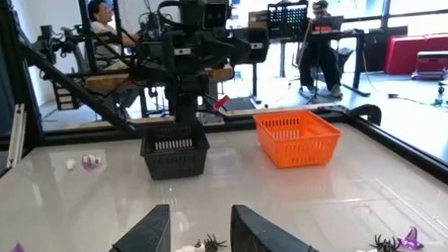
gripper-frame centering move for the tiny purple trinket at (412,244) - right: 241 mm, down: 143 mm
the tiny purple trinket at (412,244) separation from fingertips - 348 mm
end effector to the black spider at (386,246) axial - 205 mm
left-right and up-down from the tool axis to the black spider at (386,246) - right: 215 mm, down: 145 mm
